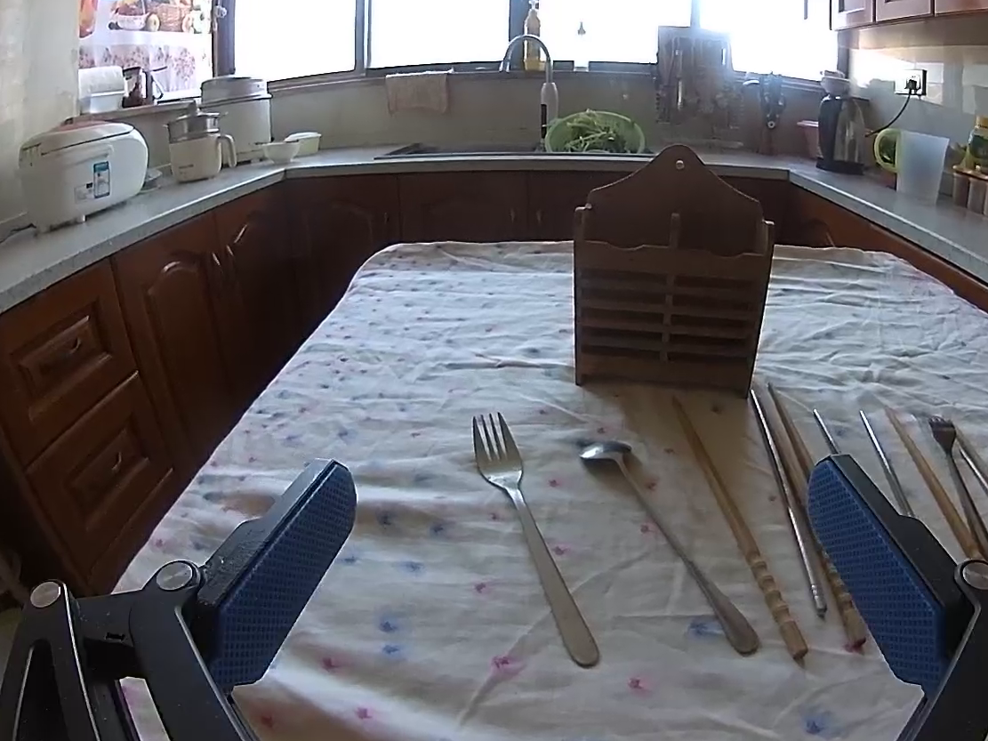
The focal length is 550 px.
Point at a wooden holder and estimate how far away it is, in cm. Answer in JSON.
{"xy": [671, 250], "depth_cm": 38.9}
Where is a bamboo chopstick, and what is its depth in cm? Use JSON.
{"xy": [735, 519], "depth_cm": 28.9}
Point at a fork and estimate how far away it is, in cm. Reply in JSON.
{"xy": [498, 458], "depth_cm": 34.0}
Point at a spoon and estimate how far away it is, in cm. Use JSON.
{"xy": [740, 635], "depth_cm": 21.5}
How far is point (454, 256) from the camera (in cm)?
71.2
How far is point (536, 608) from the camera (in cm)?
23.2
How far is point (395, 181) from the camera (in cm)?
140.8
